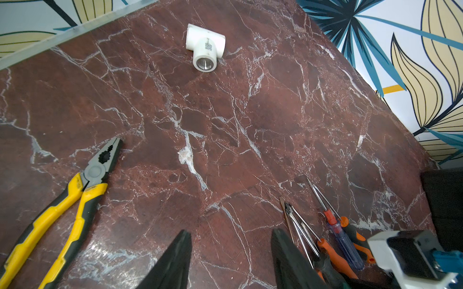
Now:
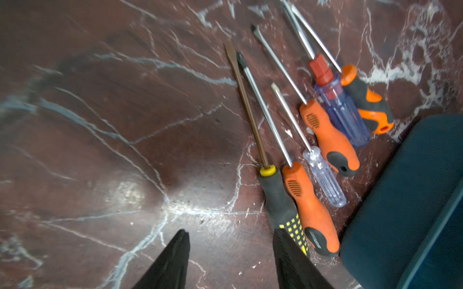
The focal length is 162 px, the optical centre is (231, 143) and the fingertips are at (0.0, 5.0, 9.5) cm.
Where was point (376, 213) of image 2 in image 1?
out of view
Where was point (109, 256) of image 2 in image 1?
out of view
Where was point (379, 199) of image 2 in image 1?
out of view
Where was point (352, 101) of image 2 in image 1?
[348, 237]
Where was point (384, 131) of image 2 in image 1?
[373, 262]
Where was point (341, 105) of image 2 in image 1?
[342, 237]
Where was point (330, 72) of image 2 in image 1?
[335, 219]
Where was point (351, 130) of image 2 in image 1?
[350, 255]
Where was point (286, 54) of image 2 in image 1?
[312, 204]
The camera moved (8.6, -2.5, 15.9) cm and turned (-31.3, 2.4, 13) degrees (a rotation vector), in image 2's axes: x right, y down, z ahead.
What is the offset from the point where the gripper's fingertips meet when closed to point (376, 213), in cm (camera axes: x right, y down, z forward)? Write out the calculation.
Same point in image 1: out of view, so can't triangulate
Depth by eye ≈ 18.3 cm
Right of the camera ≈ 16.5 cm
Down from the camera ≈ 7.4 cm
From the fingertips = (right, down, depth) - fingertips = (16.5, 7.4, 18.3) - (0.0, 5.0, 9.5) = (16.5, 2.4, 8.8) cm
If I closed now, would that point be between the fingertips? no
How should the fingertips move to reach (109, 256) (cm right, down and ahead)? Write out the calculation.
Same point in image 1: out of view, so can't triangulate
Depth by eye ≈ 11.6 cm
Right of the camera ≈ -8.8 cm
Down from the camera ≈ 7.6 cm
From the fingertips = (right, down, depth) - fingertips = (-8.8, 7.6, 11.6) - (0.0, 5.0, 9.5) = (-8.8, 2.6, 2.1) cm
If I closed now, would that point be between the fingertips? no
